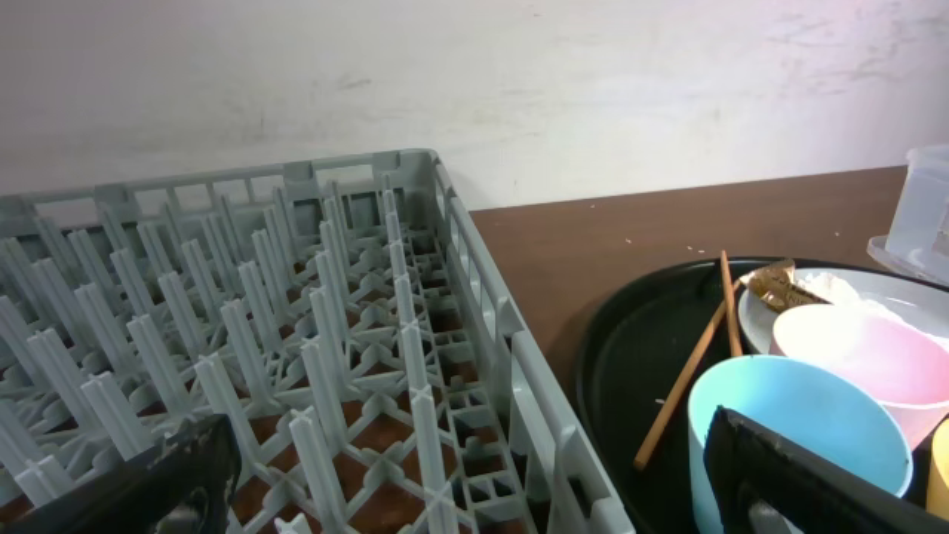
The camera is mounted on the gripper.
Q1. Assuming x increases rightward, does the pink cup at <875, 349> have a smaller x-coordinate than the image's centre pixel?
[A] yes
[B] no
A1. B

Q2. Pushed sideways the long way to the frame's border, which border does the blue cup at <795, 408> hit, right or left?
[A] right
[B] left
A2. B

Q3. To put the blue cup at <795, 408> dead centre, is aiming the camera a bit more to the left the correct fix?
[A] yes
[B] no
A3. B

